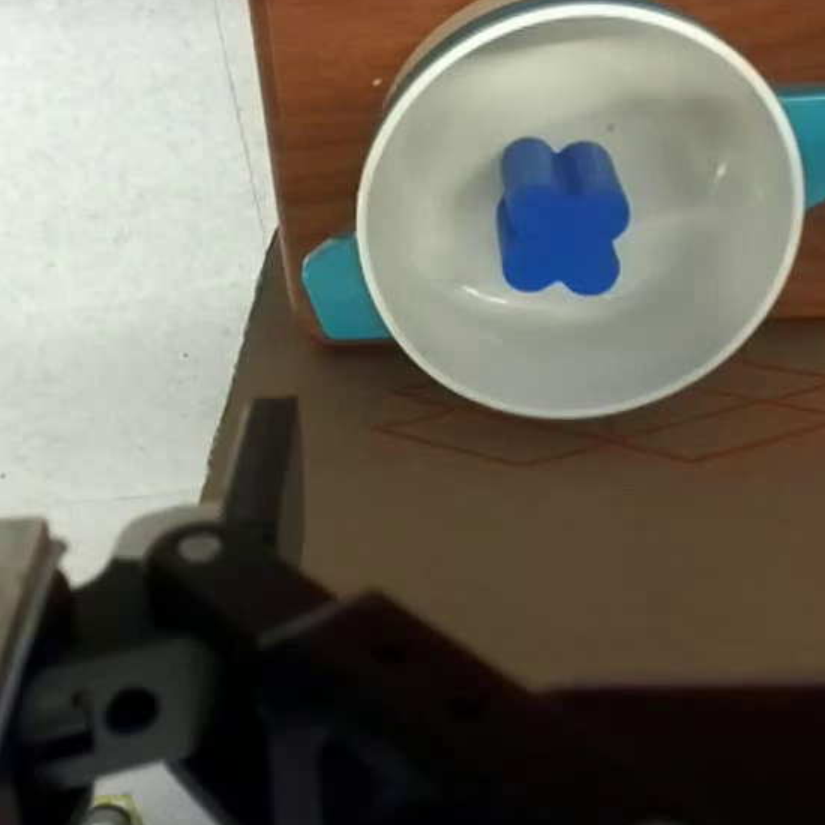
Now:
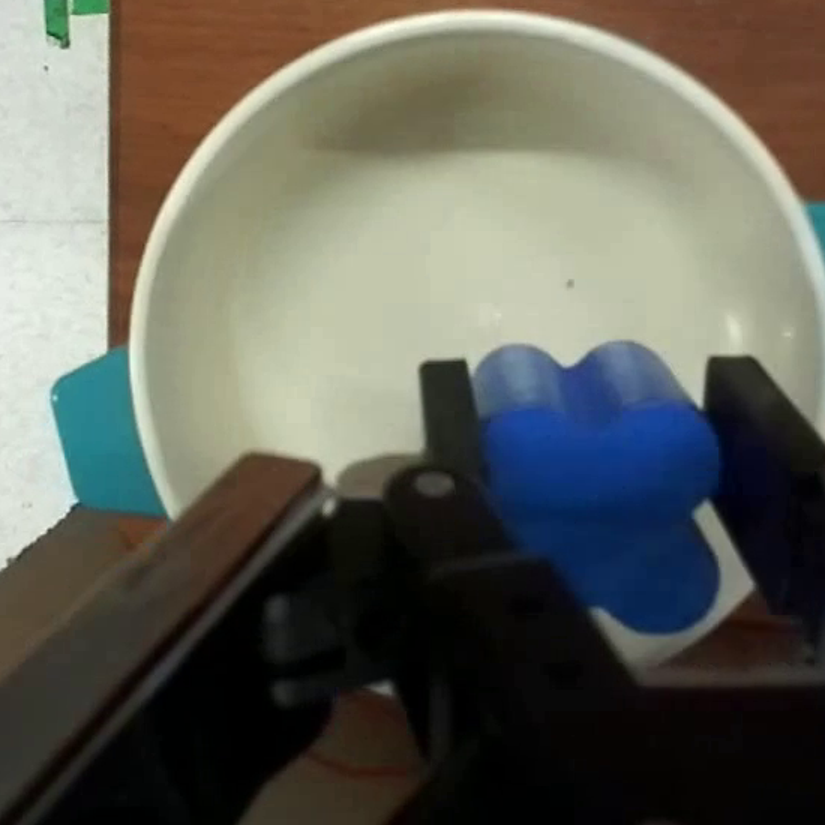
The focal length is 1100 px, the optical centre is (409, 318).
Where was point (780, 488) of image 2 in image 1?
on the gripper
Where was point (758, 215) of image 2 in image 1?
[747, 104]
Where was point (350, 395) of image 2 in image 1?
[465, 222]
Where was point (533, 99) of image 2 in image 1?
[584, 22]
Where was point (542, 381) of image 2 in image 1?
moved
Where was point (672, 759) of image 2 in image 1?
on the gripper
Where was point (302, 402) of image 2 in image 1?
[436, 234]
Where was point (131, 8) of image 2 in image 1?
out of view
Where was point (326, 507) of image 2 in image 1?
on the gripper
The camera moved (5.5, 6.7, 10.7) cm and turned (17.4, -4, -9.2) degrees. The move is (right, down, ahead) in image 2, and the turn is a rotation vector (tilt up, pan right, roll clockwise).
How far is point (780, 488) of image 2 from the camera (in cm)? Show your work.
In image 1: it moves with the camera, so can't triangulate
Depth ~ 12.9 cm
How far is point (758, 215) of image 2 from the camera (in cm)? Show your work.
In image 1: (747, 104)
Lens distortion: small
Corrected for the turn = (747, 104) rotated by (-17.4, 4, 9.2) degrees = (835, 503)
Shift in y = 503 - 215 = 288 px
Pixels from centre = 503 - 318 = 185 px
Depth = (focal length * move down - pixels from centre * move ahead) / shift = (1100 * 6.7 - 185 * 10.7) / 288 = (7370 - 1979.5) / 288 = 5390.5 / 288 = 18.7 cm
